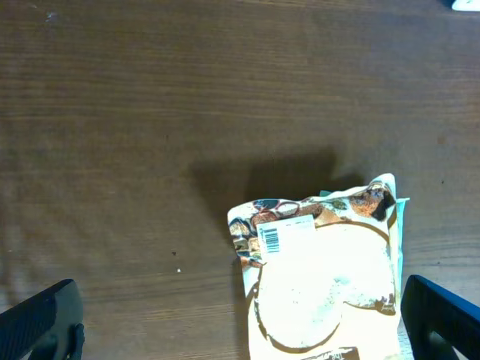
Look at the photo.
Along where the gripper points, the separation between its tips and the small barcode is 6.3 inches.
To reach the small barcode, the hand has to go right.
